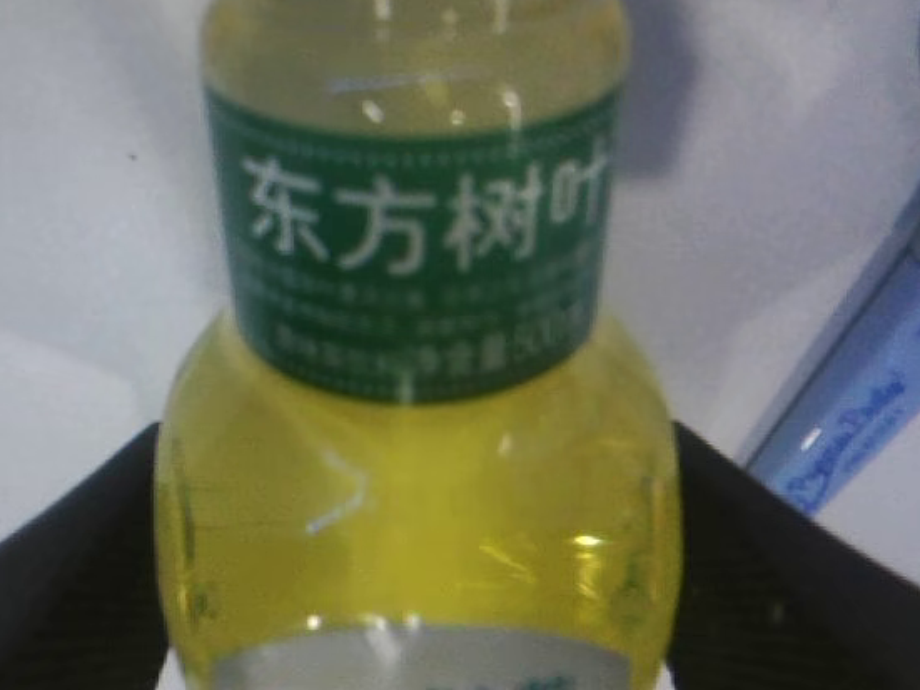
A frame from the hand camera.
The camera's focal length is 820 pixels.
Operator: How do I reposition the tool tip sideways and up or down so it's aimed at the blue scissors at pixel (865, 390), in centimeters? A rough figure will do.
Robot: To line the gripper up with the blue scissors at pixel (865, 390), it should move 7 cm right and 1 cm up.
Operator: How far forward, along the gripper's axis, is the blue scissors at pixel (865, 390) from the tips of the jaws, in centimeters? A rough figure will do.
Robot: The gripper's remaining advance to be level with the blue scissors at pixel (865, 390) is 2 cm.
